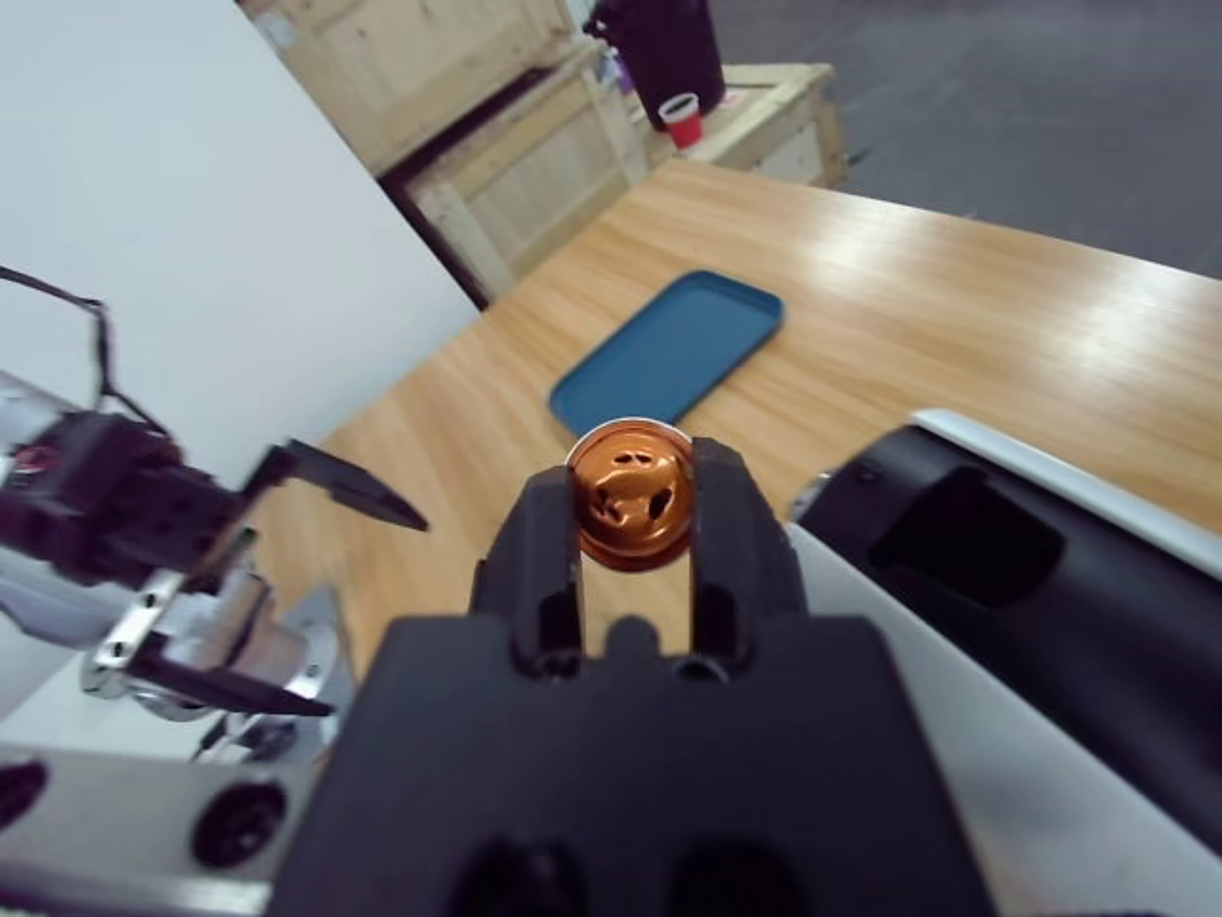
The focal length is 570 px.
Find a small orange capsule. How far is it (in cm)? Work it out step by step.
Pixel: (634, 495)
Endpoints: (631, 419), (631, 572)
Span in the image = 572 - 419 = 153 px
True span ≈ 3.1 cm
Distance from the camera = focal length * true span / span in the image = 570 * 3.1 / 153 = 11.5 cm
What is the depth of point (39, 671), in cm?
74.7
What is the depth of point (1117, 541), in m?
0.131
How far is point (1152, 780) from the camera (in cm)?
10.3
